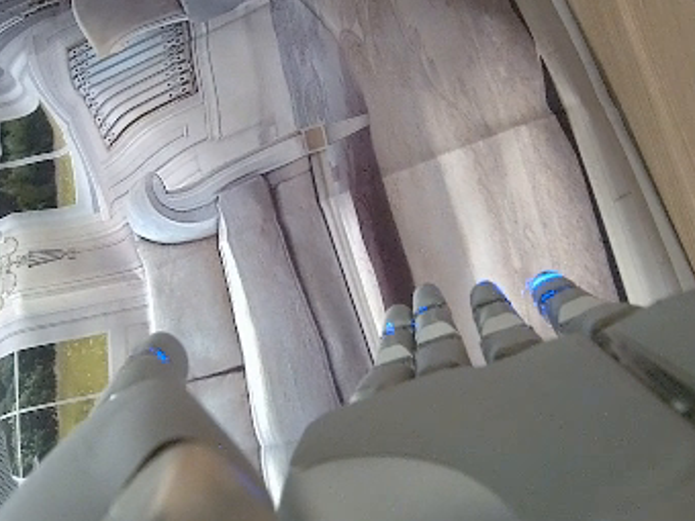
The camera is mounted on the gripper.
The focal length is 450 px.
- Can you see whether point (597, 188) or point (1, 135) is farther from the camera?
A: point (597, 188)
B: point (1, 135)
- B
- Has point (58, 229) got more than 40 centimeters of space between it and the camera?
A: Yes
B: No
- A
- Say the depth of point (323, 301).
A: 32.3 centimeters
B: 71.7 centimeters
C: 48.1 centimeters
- C
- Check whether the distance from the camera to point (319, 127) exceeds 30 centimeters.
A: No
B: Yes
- B
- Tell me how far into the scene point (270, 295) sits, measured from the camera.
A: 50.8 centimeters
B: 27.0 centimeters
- A
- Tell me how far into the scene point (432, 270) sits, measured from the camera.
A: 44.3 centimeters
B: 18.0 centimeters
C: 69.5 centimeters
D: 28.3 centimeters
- A
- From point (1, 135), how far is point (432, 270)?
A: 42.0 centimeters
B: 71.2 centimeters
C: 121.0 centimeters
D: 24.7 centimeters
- B
